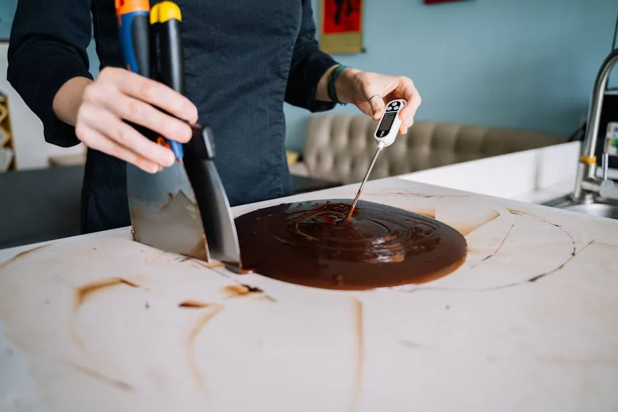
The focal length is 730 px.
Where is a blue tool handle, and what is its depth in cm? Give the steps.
Position in the image: (141, 54)
Endpoints: (125, 10), (177, 158)
Size in the image = √((177 − 125)² + (158 − 10)²) = 157 px
Real size ≈ 18.0 cm
Distance = focal length × real size ÷ size in the image = 730 × 18.0 ÷ 157 = 83.7 cm
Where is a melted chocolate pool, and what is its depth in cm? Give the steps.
Position in the image: (346, 245)
Endpoints: (240, 239), (465, 251)
Size in the image = √((465 − 240)² + (251 − 239)²) = 225 px
Real size ≈ 28.8 cm
Distance = focal length × real size ÷ size in the image = 730 × 28.8 ÷ 225 = 93.4 cm
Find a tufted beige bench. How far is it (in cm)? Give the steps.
Position in the image: (408, 151)
Endpoints: (290, 167), (566, 139)
Size in the image = √((566 − 290)² + (167 − 139)²) = 277 px
Real size ≈ 104.8 cm
Distance = focal length × real size ÷ size in the image = 730 × 104.8 ÷ 277 = 276.2 cm
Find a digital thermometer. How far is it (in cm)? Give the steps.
Position in the image: (382, 139)
Endpoints: (347, 219), (401, 98)
Size in the image = √((401 − 347)² + (219 − 98)²) = 133 px
Real size ≈ 19.6 cm
Distance = focal length × real size ÷ size in the image = 730 × 19.6 ÷ 133 = 107.6 cm
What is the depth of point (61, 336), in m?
0.756
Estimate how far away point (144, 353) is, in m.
0.736
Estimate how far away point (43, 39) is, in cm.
97.4
